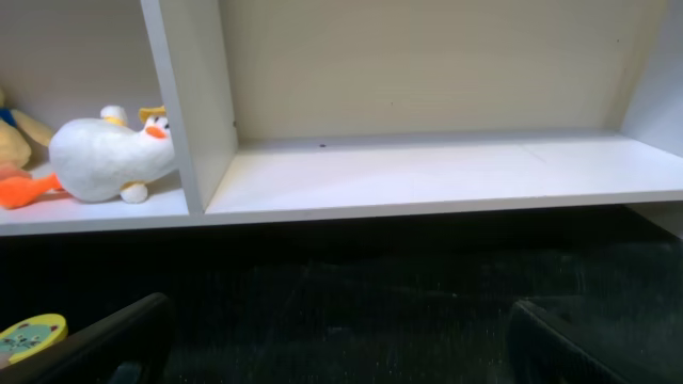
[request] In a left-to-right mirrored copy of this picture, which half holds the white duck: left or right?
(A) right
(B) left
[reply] A
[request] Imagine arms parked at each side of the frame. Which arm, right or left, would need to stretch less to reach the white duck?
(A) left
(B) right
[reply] A
